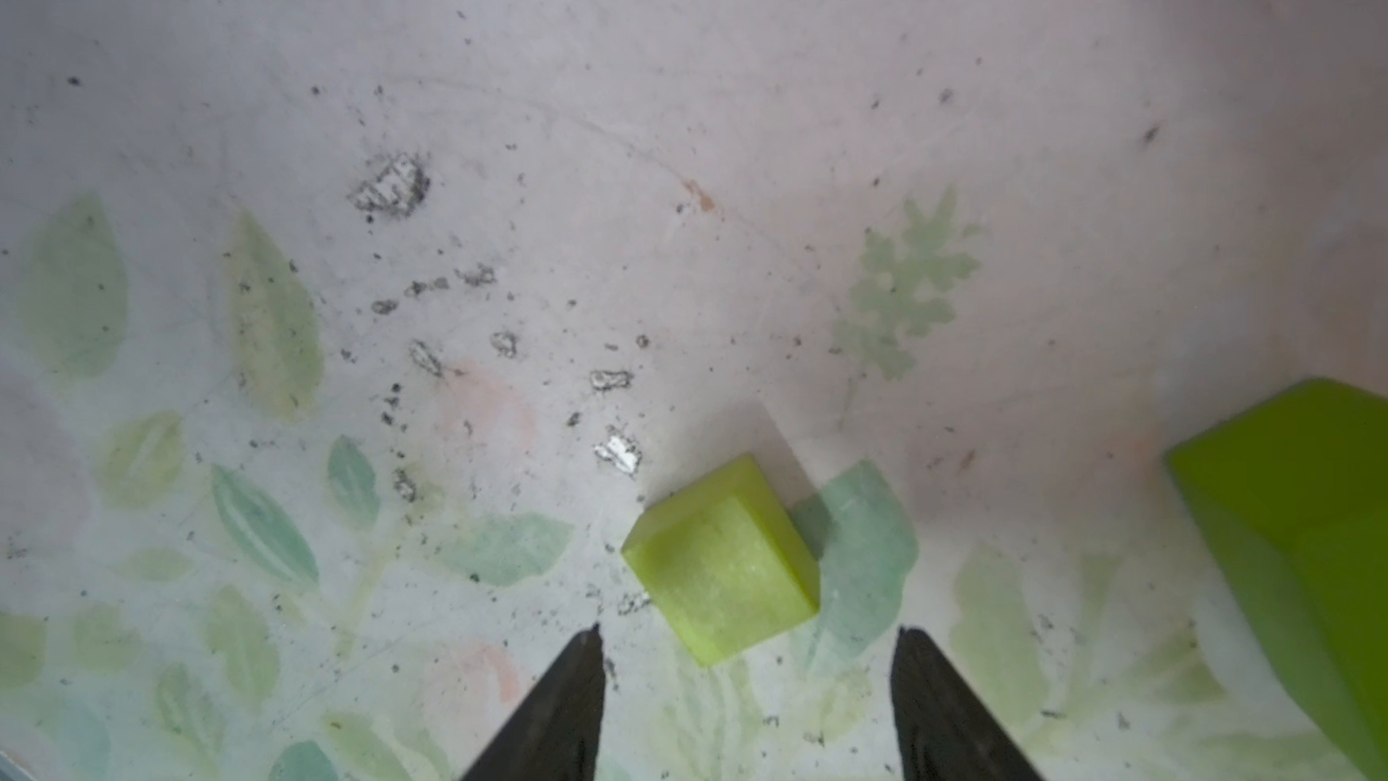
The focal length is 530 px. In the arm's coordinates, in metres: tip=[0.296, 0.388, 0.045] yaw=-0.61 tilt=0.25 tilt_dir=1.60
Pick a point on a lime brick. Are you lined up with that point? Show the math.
Lime brick: pixel (722, 561)
Spot straight below the gripper: (753, 606)
Error right in the image ~ -0.006 m
Error up in the image ~ 0.009 m
Image right, in the arm's axes = (cos(yaw), sin(yaw)) = (cos(-0.61), sin(-0.61)) = (0.820, -0.573)
Image up, in the arm's axes = (-sin(yaw), cos(yaw)) = (0.573, 0.820)
Move = error right * image right + error up * image up = -0.006 * (0.820, -0.573) + 0.009 * (0.573, 0.820) = (0.000, 0.011) m
Goal = tip + move = (0.296, 0.388) + (0.000, 0.011) = (0.296, 0.399) m
Distance to move = sqrt(0.000**2 + 0.011**2) = 0.011 m
Lined up (within 0.02 m)? 0.011 < 0.02, so yes
